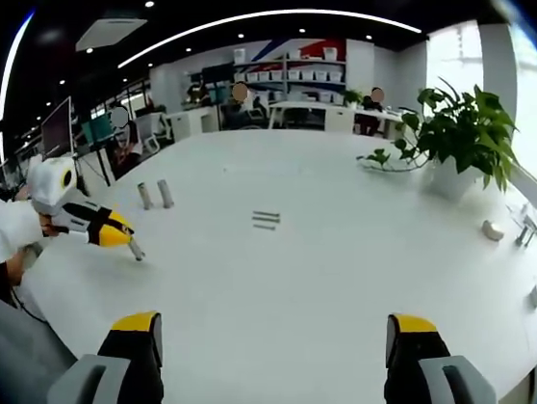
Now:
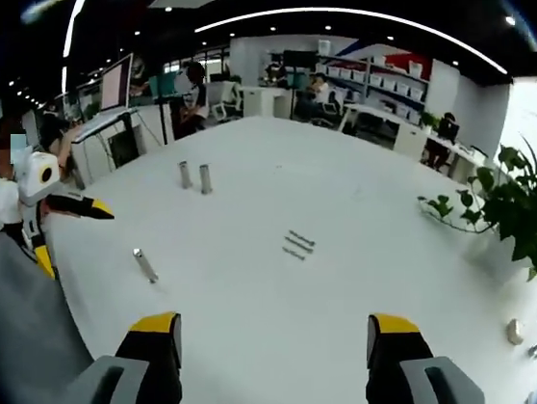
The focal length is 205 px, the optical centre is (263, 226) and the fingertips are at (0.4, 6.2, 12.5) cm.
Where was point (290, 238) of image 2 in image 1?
[256, 217]
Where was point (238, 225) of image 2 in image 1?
[206, 221]
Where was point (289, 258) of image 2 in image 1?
[260, 231]
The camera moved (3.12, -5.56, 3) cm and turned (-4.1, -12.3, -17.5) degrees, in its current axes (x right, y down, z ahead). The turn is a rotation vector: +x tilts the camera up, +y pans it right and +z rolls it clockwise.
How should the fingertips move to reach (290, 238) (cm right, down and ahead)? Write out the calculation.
Same point in image 1: (256, 217)
Lens distortion: small
Corrected for the turn = (256, 217) rotated by (4.1, 12.3, 17.5) degrees = (305, 207)
Shift in y = 207 - 238 = -31 px
Pixels from centre = 207 - 226 = -19 px
Depth = (focal length * move down - pixels from centre * move ahead) / shift = (205 * (-5.56) - (-19) * 3) / (-31) = (-1139.8 - (-57)) / (-31) = -1082.8 / (-31) = 34.9 cm
Right of the camera = (x - centre x) * depth / focal length = (290 - 263) * 34.9 / 205 = 4.6 cm
Down from the camera = (y - centre y) * depth / focal length = (238 - 226) * 34.9 / 205 = 2.0 cm
From the fingertips = (right, down, depth) - fingertips = (4.6, 2.0, 34.9) - (0.4, 6.2, 12.5) = (4.2, -4.2, 22.4) cm
Between the fingers? no
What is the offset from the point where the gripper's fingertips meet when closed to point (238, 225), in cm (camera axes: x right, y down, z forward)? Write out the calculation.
Same point in image 1: (206, 221)
Lens distortion: small
Corrected for the turn = (206, 221) rotated by (4.1, 12.3, 17.5) degrees = (257, 197)
Shift in y = 197 - 225 = -28 px
Pixels from centre = 197 - 226 = -29 px
Depth = (focal length * move down - pixels from centre * move ahead) / shift = (205 * (-5.56) - (-29) * 3) / (-28) = (-1139.8 - (-87)) / (-28) = -1052.8 / (-28) = 37.6 cm
Right of the camera ~ -4.8 cm
Down from the camera ~ -0.3 cm
From the fingertips = (right, down, depth) - fingertips = (-4.8, -0.3, 37.6) - (0.4, 6.2, 12.5) = (-5.2, -6.5, 25.1) cm
Between the fingers? no
